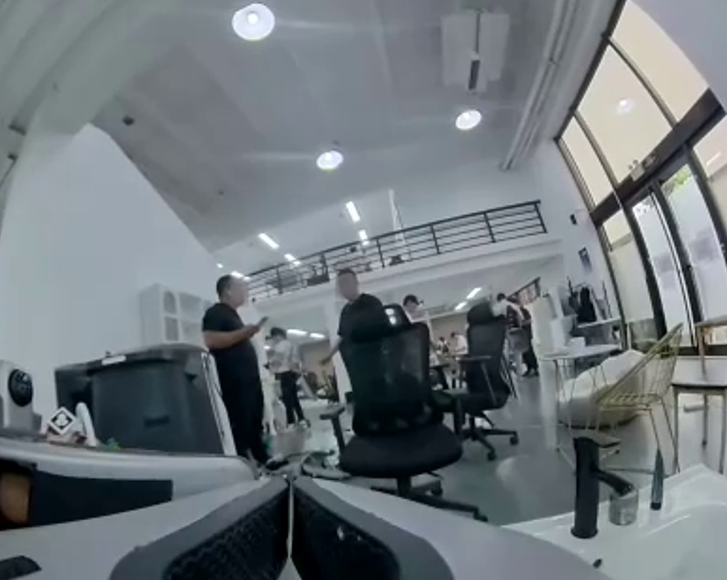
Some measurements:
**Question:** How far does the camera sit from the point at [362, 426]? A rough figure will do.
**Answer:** 135 cm

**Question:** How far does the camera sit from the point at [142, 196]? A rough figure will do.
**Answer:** 242 cm

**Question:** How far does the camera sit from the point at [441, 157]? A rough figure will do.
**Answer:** 633 cm

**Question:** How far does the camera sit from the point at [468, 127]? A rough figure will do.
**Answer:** 529 cm

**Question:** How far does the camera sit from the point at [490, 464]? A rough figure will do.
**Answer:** 160 cm

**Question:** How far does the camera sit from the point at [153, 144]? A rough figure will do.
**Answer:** 429 cm

